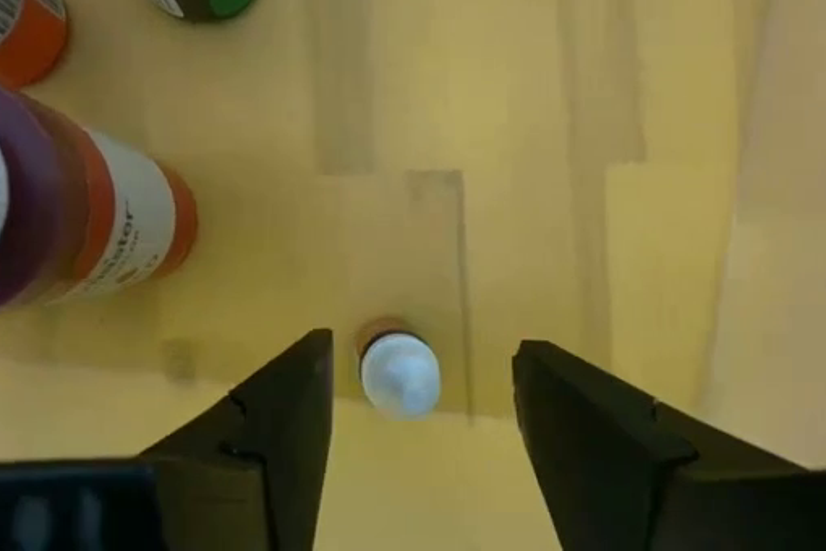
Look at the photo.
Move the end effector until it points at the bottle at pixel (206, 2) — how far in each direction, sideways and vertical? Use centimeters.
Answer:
left by 5.8 centimeters, up by 7.4 centimeters
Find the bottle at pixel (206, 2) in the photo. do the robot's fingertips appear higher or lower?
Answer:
lower
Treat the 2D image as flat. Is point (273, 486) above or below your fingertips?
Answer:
below
